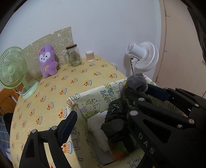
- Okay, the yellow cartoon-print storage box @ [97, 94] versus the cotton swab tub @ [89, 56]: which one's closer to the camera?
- The yellow cartoon-print storage box.
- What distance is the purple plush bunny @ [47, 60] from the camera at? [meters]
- 0.385 m.
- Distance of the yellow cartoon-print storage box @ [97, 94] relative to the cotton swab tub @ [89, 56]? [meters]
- 0.401 m.
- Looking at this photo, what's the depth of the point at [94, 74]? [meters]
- 0.381 m.
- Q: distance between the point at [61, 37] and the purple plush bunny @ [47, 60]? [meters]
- 0.193 m.
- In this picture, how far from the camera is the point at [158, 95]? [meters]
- 0.102 m.
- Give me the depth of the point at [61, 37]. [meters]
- 0.404 m.
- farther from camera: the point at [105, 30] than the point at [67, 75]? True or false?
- True.
